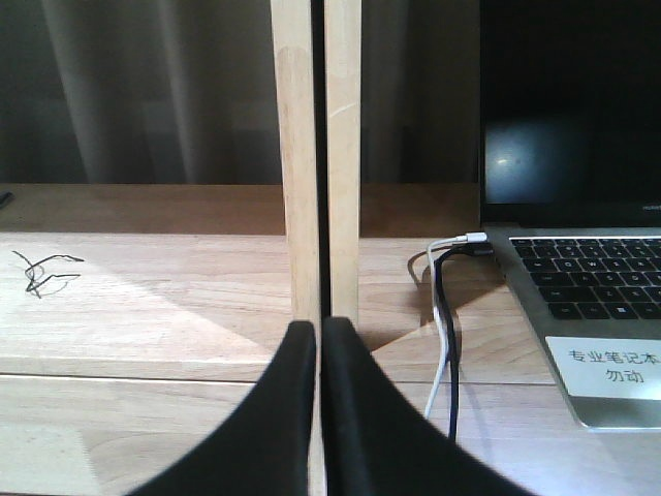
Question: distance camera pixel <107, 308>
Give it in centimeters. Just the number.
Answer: 39.3

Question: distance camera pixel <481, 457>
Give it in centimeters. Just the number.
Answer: 37.2

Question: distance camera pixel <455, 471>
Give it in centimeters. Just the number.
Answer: 6.2

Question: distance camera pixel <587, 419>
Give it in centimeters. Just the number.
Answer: 28.1

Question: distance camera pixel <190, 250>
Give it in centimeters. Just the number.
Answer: 46.9

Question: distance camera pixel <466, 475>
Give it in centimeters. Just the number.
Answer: 6.1

